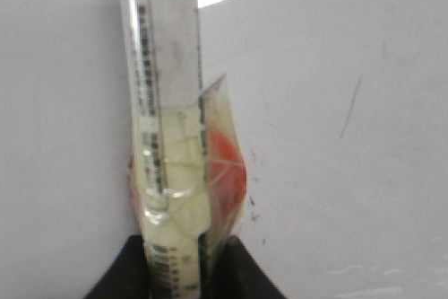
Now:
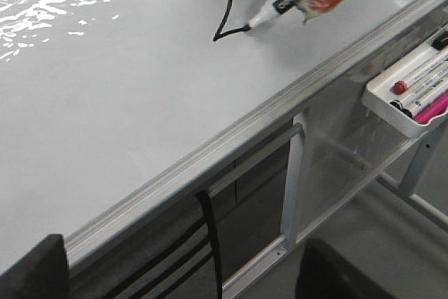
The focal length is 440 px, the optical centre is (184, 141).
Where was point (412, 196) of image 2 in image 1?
out of view
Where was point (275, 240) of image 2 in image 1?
out of view
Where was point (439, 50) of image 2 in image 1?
out of view
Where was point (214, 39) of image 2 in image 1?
out of view
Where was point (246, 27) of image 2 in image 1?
out of view
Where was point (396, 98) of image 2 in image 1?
out of view
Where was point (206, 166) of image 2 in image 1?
out of view
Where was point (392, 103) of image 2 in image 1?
out of view
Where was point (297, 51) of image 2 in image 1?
out of view
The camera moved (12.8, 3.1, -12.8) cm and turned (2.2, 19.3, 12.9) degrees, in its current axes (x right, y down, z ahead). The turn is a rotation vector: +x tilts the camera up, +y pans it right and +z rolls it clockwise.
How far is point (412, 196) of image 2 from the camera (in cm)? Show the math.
Same point in image 1: out of view, so can't triangulate
Depth ≈ 111.8 cm
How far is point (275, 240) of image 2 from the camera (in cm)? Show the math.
Same point in image 1: out of view, so can't triangulate
Depth ≈ 69.0 cm
